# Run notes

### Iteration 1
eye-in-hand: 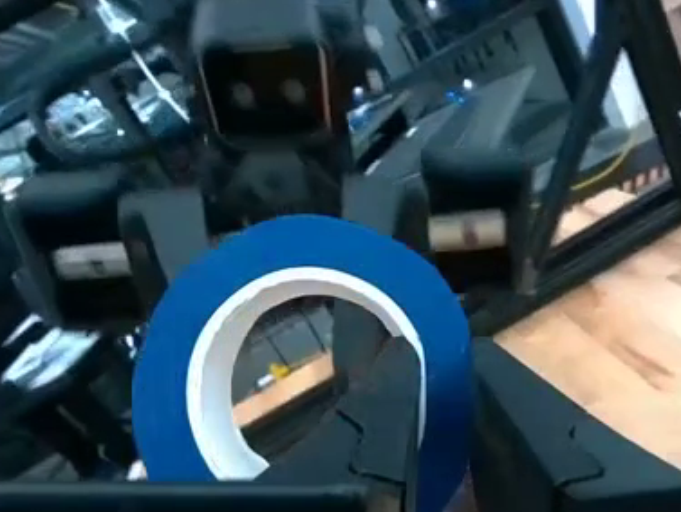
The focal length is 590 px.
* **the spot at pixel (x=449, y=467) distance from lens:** 9.4 centimetres
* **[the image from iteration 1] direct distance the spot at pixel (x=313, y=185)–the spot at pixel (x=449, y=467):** 15.2 centimetres

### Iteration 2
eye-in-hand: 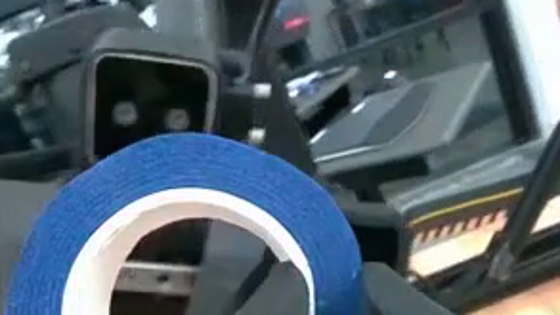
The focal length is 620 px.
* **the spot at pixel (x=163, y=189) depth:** 10.6 centimetres

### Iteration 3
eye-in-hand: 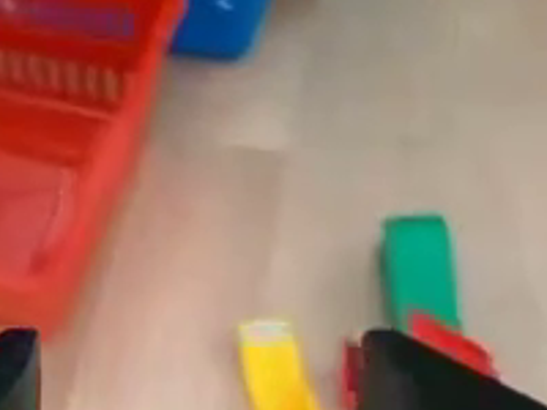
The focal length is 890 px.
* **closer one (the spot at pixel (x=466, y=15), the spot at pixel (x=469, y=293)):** the spot at pixel (x=469, y=293)
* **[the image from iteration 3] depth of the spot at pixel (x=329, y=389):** 25.6 centimetres

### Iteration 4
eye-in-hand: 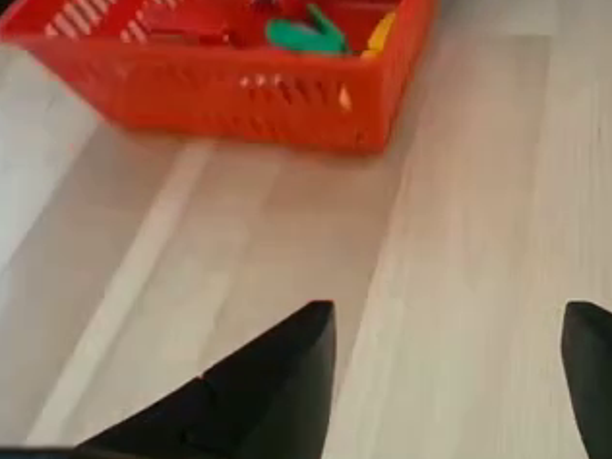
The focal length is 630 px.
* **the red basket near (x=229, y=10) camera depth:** 30.8 centimetres
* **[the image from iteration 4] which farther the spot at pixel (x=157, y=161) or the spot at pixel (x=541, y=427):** the spot at pixel (x=157, y=161)
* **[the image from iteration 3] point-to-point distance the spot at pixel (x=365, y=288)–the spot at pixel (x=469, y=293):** 3.0 centimetres
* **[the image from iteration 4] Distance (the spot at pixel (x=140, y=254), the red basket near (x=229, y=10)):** 13.7 centimetres
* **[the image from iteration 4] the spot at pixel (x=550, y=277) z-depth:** 19.1 centimetres
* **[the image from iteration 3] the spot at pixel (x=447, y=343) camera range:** 24.3 centimetres
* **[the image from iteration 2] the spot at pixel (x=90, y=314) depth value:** 10.2 centimetres
